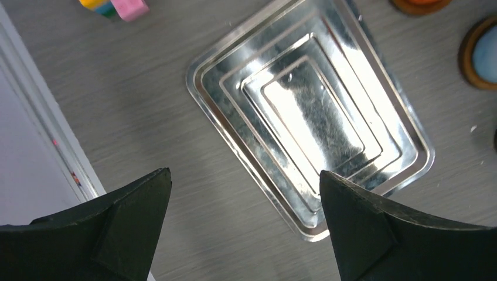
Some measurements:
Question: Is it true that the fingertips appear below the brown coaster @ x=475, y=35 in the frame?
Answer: Yes

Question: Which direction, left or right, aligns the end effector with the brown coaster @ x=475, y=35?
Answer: Right

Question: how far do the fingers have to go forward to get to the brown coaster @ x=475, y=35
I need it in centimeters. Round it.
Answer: 27 cm

